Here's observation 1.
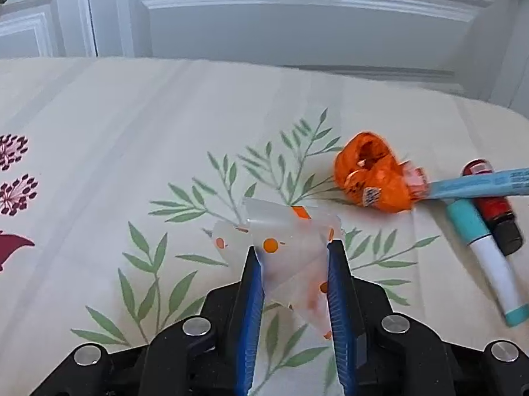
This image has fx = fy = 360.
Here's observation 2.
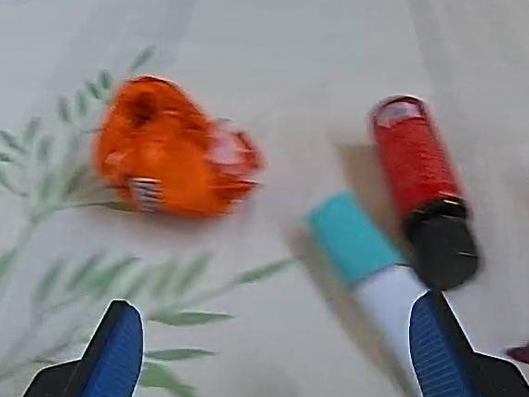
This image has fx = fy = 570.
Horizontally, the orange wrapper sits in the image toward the left.
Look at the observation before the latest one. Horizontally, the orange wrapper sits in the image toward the right.
